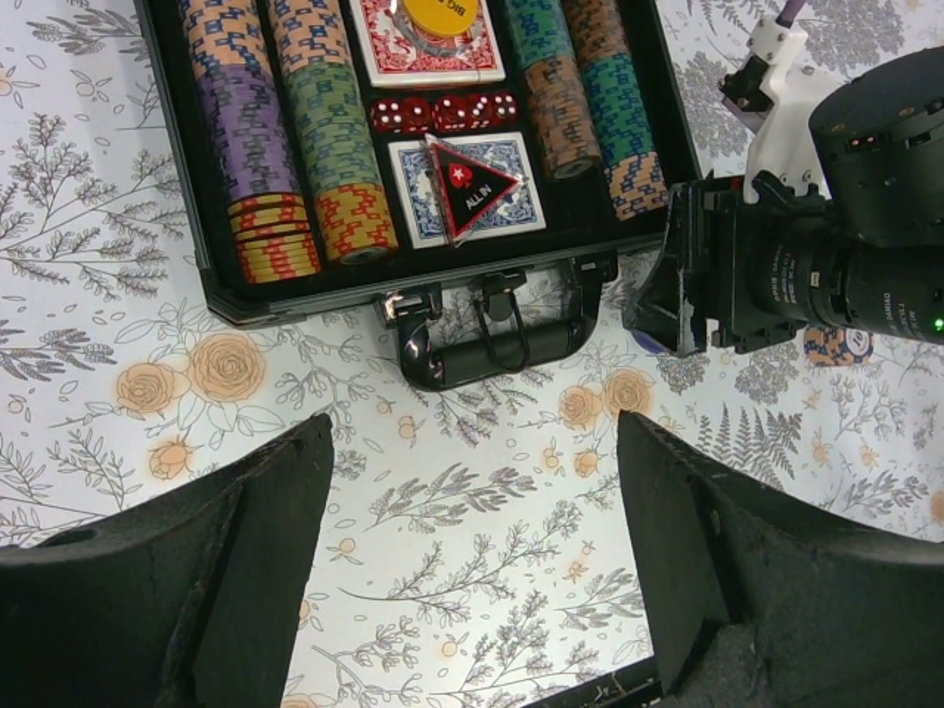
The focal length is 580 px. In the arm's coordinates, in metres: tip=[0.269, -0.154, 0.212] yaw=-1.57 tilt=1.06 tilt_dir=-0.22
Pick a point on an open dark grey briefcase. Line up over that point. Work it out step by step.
Open dark grey briefcase: pixel (297, 303)
Spot straight below the gripper: (349, 440)
Error right in the picture: about -0.036 m
Error up in the picture: about 0.066 m
Picture right, in the arm's axes = (cos(yaw), sin(yaw)) = (cos(-1.57), sin(-1.57)) = (0.001, -1.000)
Picture up, in the arm's axes = (-sin(yaw), cos(yaw)) = (1.000, 0.001)
Move = error right * picture right + error up * picture up = -0.036 * (0.001, -1.000) + 0.066 * (1.000, 0.001) = (0.066, 0.036) m
Goal = tip + move = (0.269, -0.154) + (0.066, 0.036) = (0.335, -0.118) m
Length of the move = sqrt(0.066^2 + 0.036^2) = 0.075 m
Lined up before the move (within 0.02 m)? 0.075 >= 0.02, so no
